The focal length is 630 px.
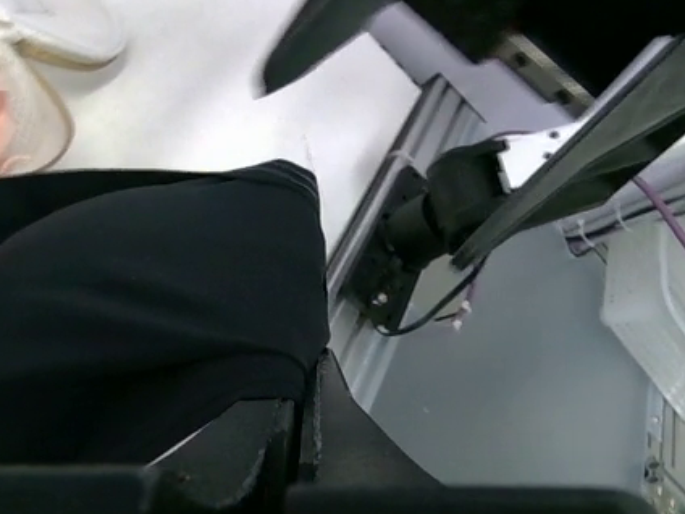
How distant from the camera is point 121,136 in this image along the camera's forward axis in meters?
0.50

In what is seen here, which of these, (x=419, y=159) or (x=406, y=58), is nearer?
(x=419, y=159)

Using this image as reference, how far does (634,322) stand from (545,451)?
0.779ft

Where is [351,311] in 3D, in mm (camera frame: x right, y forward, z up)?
(8, 579, -50)

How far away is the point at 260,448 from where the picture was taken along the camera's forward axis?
8.5 cm

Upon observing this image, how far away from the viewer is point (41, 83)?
1.293ft

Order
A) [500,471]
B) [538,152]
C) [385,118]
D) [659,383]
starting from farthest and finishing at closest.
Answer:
[659,383] > [385,118] > [500,471] > [538,152]

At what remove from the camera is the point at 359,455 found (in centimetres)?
8.2

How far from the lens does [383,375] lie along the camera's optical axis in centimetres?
57.7

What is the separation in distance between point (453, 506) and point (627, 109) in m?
0.16

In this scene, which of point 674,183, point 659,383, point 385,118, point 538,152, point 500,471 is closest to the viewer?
point 538,152

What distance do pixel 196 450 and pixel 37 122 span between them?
12.79 inches

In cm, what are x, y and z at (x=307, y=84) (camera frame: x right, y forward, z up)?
(-3.6, 66.4, 17.8)

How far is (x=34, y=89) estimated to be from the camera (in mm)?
380

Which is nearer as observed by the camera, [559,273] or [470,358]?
[470,358]

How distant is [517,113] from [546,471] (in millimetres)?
445

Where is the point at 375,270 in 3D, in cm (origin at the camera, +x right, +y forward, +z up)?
(3.1, 60.4, -1.3)

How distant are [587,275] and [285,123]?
509 millimetres

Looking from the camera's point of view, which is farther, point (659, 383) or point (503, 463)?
point (659, 383)

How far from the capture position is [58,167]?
0.45 m

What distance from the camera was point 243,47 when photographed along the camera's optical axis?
62.1 centimetres

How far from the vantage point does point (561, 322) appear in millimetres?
805

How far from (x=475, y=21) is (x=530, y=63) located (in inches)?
0.96
